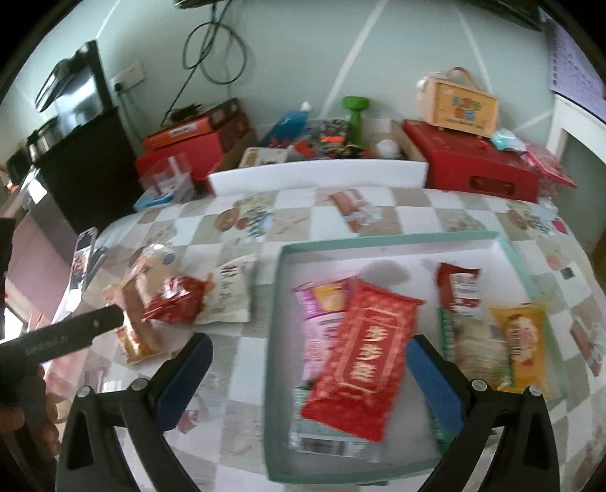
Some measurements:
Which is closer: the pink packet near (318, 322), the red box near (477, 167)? the pink packet
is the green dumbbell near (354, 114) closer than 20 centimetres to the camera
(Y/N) N
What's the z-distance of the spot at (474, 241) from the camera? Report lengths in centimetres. about 24.3 centimetres
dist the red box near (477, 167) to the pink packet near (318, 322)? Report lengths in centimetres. about 46.2 centimetres
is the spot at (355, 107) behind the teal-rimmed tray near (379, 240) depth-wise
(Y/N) Y
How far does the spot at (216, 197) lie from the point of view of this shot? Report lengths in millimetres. about 392 millimetres
